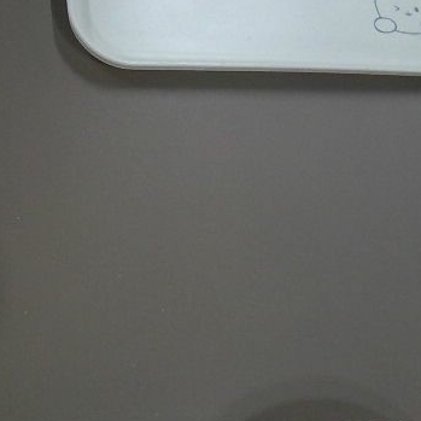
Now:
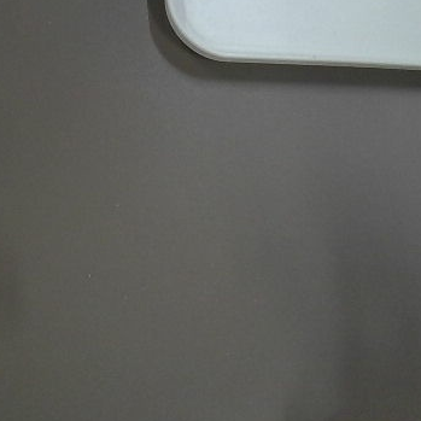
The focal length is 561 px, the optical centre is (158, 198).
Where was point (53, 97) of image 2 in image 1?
out of view
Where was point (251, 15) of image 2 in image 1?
[161, 20]
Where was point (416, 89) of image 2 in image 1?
[334, 92]
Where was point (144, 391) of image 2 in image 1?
[43, 407]
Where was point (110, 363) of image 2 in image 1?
[7, 380]
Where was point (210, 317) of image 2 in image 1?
[114, 329]
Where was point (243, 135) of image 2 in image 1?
[151, 143]
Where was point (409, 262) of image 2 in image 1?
[325, 266]
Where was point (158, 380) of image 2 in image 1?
[58, 395]
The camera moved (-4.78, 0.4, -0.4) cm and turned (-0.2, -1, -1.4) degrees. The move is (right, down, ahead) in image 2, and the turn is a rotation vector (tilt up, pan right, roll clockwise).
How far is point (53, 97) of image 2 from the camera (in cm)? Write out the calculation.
Match in image 1: out of view, so can't triangulate
Depth ≈ 30.3 cm
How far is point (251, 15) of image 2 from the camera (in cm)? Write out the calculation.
Match in image 1: (161, 20)
Lens distortion: small
With the camera's turn undone = (161, 20) rotated by (0.2, 1, 1.4) degrees = (175, 18)
Parallax in x = 175 − 251 = -76 px
Pixels from centre = 175 − 158 = 17 px
Depth = (focal length × move right − pixels from centre × move ahead) ÷ parallax = (561 × (-4.78) − 17 × (-0.4)) ÷ (-76) = (-2681.58 − (-6.8)) ÷ (-76) = -2674.78 ÷ (-76) = 35.2 cm
